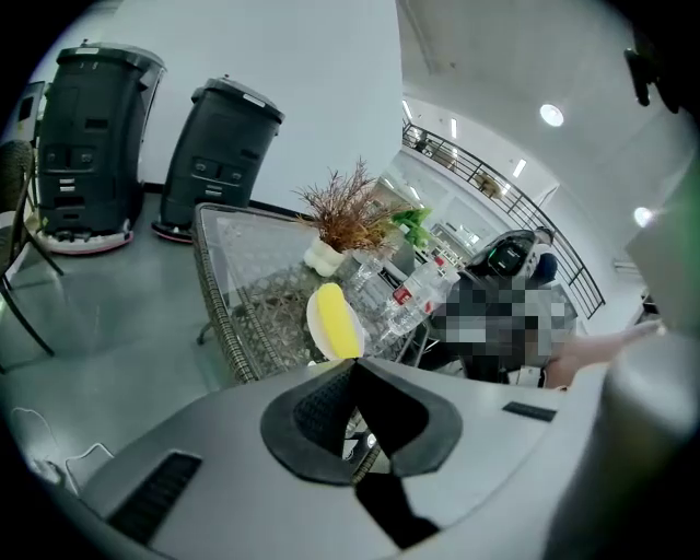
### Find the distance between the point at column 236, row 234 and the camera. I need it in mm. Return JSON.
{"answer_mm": 339}

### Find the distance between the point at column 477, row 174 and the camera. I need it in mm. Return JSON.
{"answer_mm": 3535}

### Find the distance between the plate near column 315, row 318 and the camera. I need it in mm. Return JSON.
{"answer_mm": 296}

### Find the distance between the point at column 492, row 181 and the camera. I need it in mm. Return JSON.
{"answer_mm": 3352}

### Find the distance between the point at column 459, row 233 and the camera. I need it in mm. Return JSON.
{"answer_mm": 3891}

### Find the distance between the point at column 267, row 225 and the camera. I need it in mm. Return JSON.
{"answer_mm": 450}

